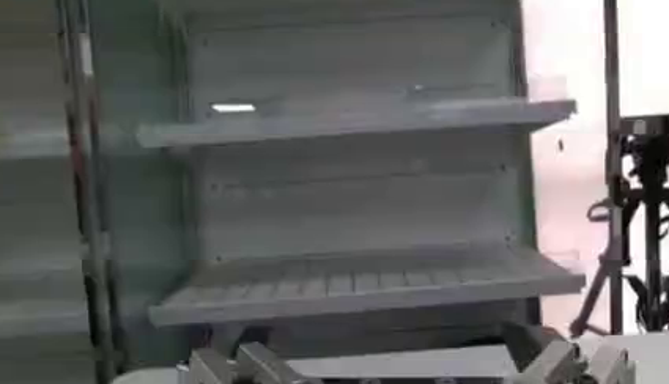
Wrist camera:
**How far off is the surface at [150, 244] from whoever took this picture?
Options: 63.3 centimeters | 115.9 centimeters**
115.9 centimeters

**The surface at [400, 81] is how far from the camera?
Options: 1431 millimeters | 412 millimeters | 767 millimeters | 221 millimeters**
1431 millimeters

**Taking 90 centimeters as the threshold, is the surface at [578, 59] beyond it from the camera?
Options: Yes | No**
Yes

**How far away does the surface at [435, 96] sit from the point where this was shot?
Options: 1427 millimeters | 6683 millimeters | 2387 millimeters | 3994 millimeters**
1427 millimeters

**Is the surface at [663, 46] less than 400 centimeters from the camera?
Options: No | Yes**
Yes

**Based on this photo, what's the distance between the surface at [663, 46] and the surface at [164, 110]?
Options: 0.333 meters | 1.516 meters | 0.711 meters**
1.516 meters

